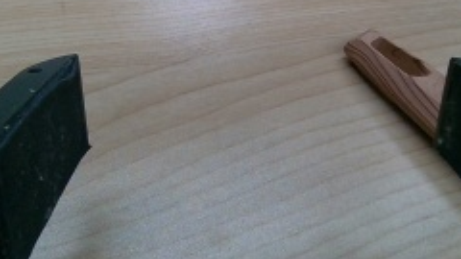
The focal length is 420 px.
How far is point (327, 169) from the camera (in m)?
0.13
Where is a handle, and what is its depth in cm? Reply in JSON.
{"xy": [410, 83], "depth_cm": 14.4}
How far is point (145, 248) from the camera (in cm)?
11.3
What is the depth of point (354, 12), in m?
0.18
